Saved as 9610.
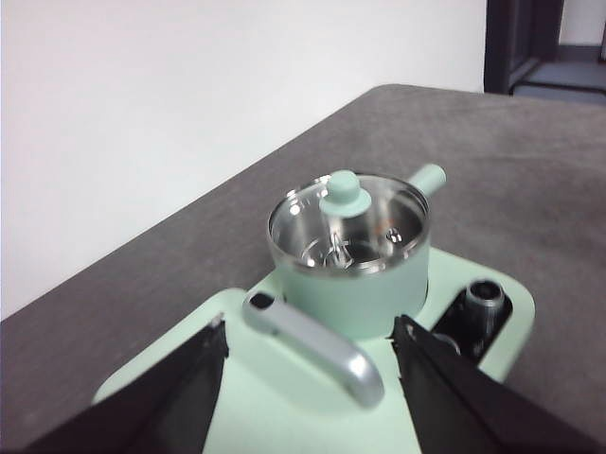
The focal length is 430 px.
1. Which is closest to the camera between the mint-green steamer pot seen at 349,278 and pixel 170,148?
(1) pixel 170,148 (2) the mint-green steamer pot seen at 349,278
2
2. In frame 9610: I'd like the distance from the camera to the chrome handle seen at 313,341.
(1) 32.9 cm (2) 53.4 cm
1
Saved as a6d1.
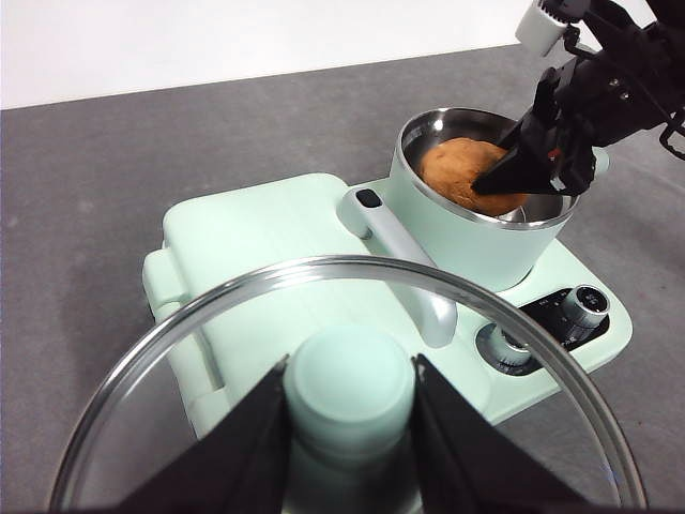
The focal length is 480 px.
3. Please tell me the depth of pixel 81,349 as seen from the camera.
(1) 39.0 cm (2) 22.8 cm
1
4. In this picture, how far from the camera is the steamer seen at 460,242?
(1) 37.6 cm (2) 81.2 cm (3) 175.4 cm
1
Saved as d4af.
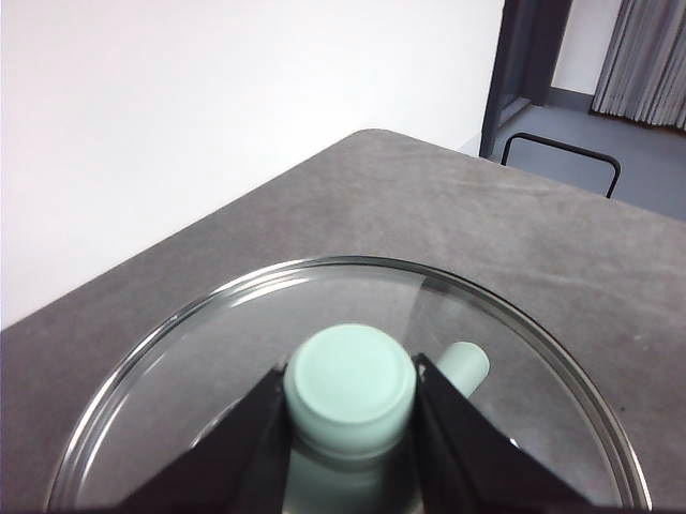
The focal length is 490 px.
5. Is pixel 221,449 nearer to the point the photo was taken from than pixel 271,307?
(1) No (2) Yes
2
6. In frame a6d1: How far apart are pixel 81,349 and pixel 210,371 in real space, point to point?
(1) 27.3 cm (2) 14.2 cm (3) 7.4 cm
2
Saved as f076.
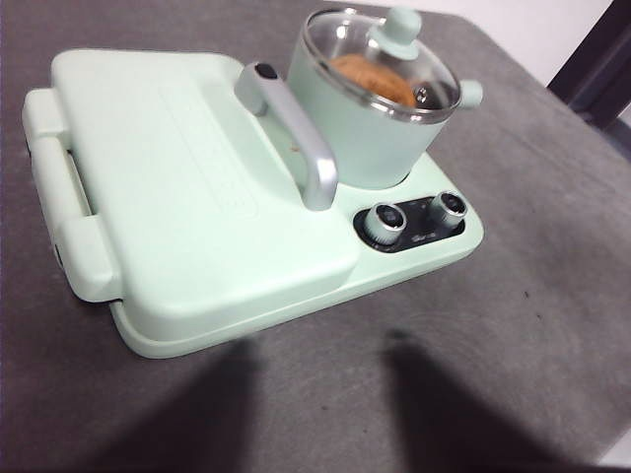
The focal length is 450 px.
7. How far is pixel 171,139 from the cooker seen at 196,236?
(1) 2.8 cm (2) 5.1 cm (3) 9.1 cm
3
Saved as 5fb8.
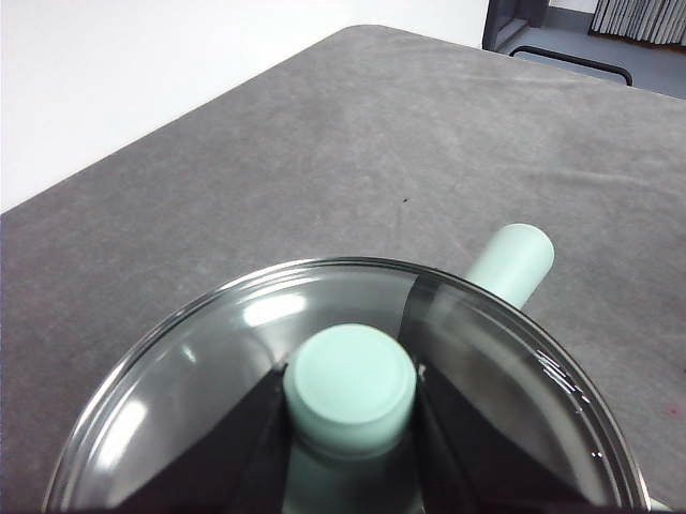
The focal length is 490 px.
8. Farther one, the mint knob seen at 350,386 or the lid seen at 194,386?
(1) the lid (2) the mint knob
1
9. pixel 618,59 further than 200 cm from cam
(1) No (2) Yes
2
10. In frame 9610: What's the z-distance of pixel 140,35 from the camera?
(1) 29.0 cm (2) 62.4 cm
2
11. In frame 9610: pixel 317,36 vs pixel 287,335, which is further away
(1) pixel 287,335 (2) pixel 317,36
2
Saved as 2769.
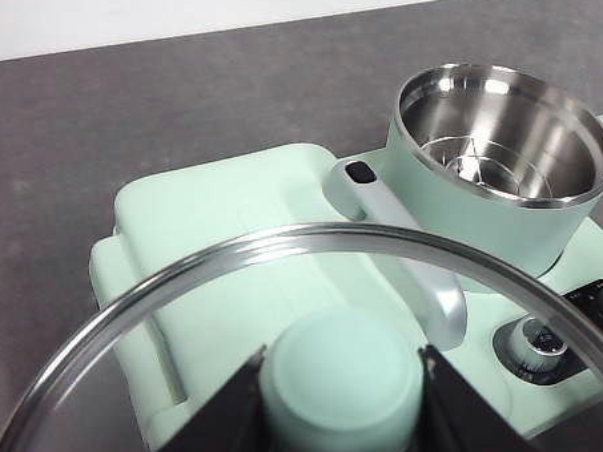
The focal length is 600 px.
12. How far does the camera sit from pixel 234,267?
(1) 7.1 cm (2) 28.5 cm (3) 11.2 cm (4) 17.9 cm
4
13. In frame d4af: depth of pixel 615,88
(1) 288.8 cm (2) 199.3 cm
1
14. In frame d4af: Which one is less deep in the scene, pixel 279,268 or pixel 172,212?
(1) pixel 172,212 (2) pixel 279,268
2
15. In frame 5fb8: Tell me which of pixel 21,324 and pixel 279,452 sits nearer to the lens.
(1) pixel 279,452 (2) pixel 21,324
1
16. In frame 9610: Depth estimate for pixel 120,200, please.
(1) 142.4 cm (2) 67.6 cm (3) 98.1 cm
2
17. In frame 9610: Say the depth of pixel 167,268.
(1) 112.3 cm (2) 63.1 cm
2
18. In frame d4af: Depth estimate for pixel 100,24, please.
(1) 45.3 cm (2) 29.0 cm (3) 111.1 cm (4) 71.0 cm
1
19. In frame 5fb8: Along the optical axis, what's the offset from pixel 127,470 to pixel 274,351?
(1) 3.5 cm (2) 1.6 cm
1
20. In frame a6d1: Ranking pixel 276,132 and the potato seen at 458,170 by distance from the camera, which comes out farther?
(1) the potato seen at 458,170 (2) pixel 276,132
2
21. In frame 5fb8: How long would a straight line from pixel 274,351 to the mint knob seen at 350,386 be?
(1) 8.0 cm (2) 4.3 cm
1
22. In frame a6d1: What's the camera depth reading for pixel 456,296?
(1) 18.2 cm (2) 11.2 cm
1
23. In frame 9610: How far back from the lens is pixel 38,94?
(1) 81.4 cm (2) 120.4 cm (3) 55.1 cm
3
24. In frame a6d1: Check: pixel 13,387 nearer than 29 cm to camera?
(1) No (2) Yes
1
